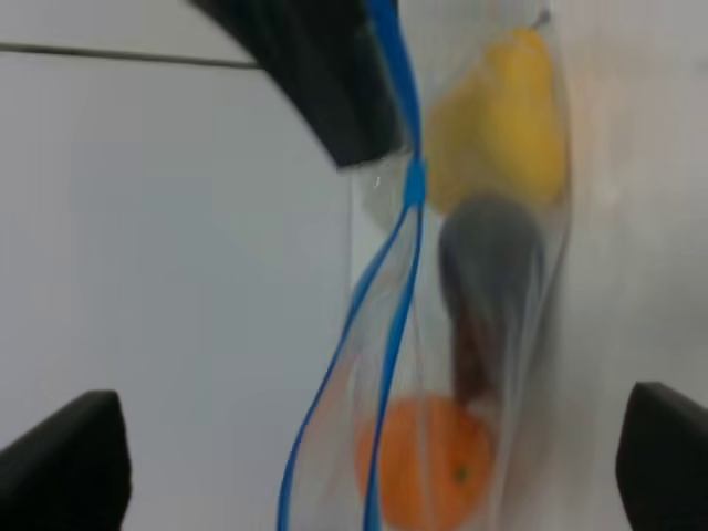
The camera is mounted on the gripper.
Estimate the true distance between the spot at (x=239, y=439) and the spot at (x=166, y=99).

23.6 cm

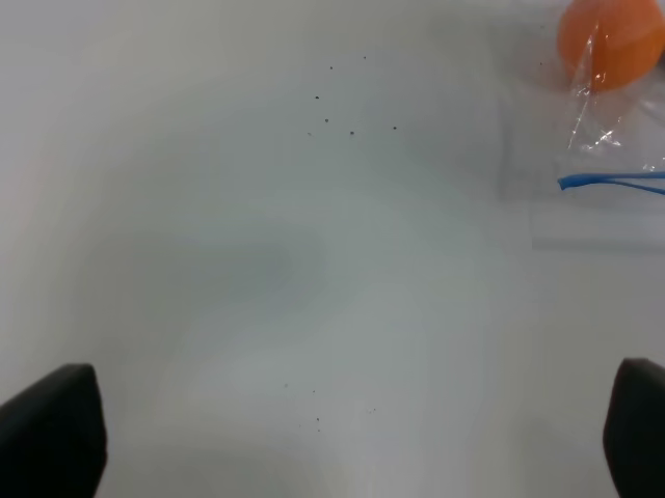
Estimate the true distance between the spot at (x=104, y=242) and the spot at (x=240, y=285).

9.8 cm

